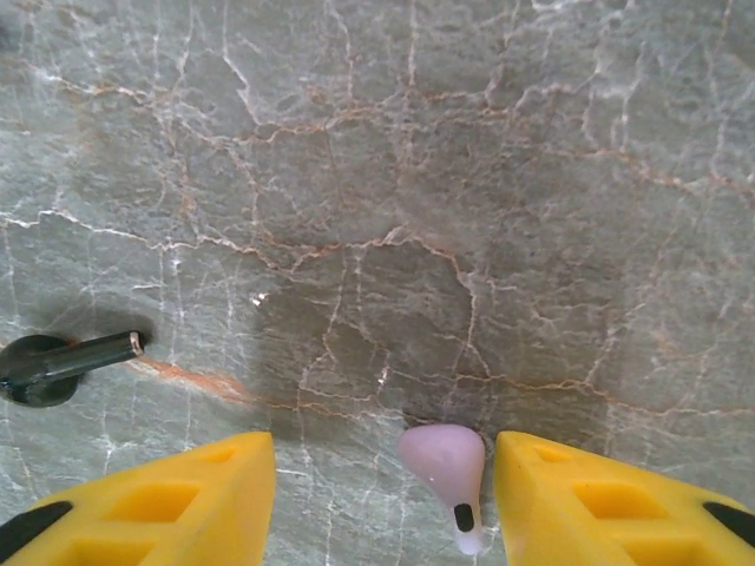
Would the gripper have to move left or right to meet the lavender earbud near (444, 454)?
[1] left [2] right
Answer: [2] right
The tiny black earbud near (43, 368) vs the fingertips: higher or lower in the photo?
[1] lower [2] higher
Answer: [2] higher
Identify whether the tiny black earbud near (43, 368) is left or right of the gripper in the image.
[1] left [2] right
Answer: [1] left
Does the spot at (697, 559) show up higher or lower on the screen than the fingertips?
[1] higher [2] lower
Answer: [2] lower
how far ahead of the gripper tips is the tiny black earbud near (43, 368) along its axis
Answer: 0.3 inches
